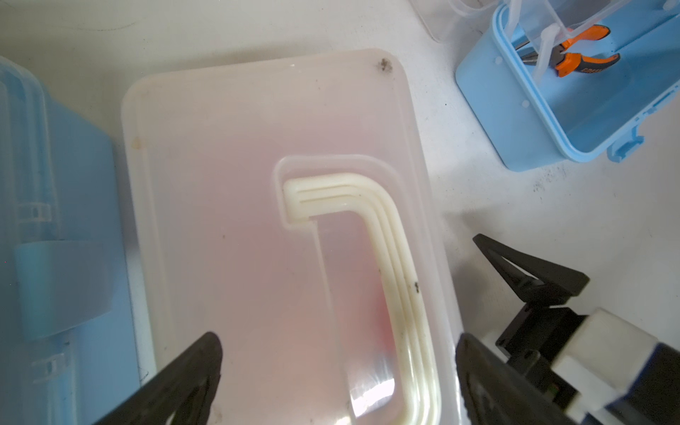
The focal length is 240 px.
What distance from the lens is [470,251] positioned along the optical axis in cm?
26.0

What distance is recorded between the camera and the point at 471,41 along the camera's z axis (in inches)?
11.23

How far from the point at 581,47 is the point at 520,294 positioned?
0.321m

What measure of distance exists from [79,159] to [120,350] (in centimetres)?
13.5

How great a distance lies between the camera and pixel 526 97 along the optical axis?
8.63 inches

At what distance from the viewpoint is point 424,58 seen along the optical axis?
0.896 feet

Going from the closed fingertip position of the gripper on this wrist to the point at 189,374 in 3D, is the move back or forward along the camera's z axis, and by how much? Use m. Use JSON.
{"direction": "back", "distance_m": 0.019}

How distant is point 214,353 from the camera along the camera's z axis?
0.091 meters

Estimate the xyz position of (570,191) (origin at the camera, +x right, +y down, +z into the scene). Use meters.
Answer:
(0.283, -0.022, 0.290)

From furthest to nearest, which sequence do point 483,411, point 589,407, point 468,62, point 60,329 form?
point 468,62, point 589,407, point 60,329, point 483,411

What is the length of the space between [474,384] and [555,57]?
38.2 centimetres

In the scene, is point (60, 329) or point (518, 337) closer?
point (60, 329)

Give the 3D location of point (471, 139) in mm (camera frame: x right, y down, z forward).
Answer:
(153, -77, 273)

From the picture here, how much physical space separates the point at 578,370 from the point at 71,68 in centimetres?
46.2

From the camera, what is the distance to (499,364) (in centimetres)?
7.5

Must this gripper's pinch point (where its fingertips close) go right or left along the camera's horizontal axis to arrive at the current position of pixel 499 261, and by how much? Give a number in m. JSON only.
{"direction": "right", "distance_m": 0.152}

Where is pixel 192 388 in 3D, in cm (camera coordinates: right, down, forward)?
(-4.8, 5.5, 7.8)

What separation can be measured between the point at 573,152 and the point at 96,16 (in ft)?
1.508

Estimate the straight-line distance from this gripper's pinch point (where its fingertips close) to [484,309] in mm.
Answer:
229

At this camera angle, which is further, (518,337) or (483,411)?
(518,337)

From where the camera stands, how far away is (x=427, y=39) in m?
0.276

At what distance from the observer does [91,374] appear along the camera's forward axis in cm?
14.9

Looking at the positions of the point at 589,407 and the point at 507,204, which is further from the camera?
the point at 507,204

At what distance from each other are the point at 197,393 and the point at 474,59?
0.323 metres

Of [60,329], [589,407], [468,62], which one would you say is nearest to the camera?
[60,329]

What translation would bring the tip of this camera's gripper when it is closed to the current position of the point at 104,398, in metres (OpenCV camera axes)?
(-0.155, 0.066, 0.061)

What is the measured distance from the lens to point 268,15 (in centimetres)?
25.2
